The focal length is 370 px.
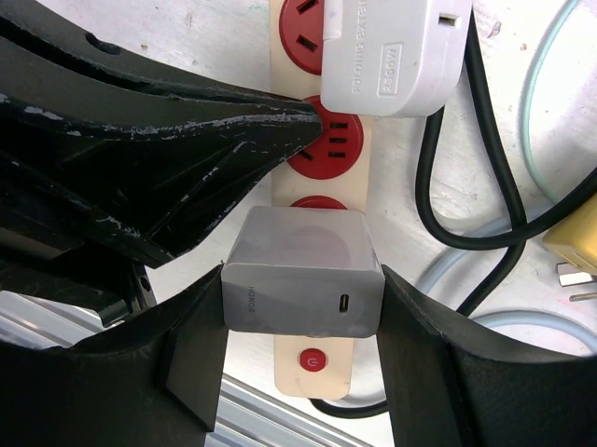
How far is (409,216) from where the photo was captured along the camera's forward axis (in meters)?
0.20

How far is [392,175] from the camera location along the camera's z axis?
0.635 feet

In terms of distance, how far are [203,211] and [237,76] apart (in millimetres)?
82

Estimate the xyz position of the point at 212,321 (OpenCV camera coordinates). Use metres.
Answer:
(-0.029, 0.028, 0.113)

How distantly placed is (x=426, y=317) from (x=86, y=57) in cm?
11.0

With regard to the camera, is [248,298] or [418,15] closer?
[418,15]

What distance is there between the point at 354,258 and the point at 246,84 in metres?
0.11

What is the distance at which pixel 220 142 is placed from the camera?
12.1 centimetres

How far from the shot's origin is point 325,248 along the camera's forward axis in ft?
0.44

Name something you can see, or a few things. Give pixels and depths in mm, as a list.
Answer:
- power strip (322, 373): 205 mm

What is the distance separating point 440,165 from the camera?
187mm

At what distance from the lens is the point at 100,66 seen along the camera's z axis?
96 mm

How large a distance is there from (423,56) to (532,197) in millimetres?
127

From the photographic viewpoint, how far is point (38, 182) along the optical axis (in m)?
0.08

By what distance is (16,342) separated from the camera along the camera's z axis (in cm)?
28.7

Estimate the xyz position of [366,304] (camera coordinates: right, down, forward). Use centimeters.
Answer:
(2.0, 2.6, 12.4)

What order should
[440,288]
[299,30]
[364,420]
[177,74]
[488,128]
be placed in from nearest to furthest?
[177,74] → [299,30] → [488,128] → [440,288] → [364,420]

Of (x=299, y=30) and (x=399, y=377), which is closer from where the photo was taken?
(x=399, y=377)
